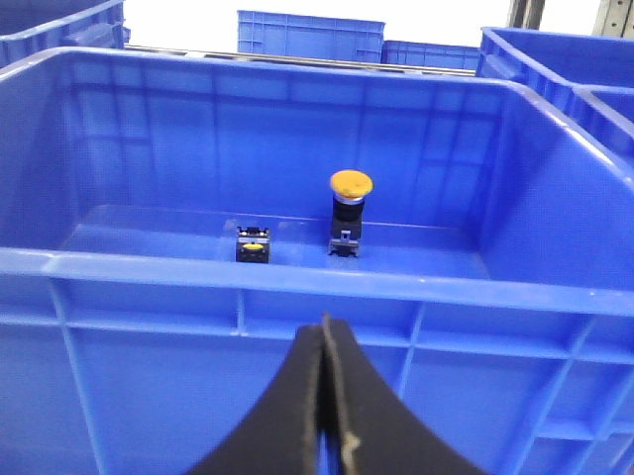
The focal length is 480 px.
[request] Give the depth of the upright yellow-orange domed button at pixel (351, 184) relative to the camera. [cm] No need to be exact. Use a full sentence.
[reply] The camera is separated from the upright yellow-orange domed button at pixel (351, 184) by 42cm.
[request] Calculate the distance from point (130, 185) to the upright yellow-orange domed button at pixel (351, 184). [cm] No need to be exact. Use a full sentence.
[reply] Between point (130, 185) and the upright yellow-orange domed button at pixel (351, 184), the distance is 23cm.
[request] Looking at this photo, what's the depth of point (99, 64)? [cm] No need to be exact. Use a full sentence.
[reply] Point (99, 64) lies at roughly 43cm from the camera.
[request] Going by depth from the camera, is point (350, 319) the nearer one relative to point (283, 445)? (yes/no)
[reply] No.
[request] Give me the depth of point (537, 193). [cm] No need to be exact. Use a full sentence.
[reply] Relative to the camera, point (537, 193) sits at a depth of 37cm.
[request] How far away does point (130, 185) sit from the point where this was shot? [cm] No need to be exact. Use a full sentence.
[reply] Seen from the camera, point (130, 185) lies at a depth of 49cm.
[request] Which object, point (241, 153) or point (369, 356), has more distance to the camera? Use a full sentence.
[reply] As for point (241, 153) and point (369, 356), the farther away is point (241, 153).
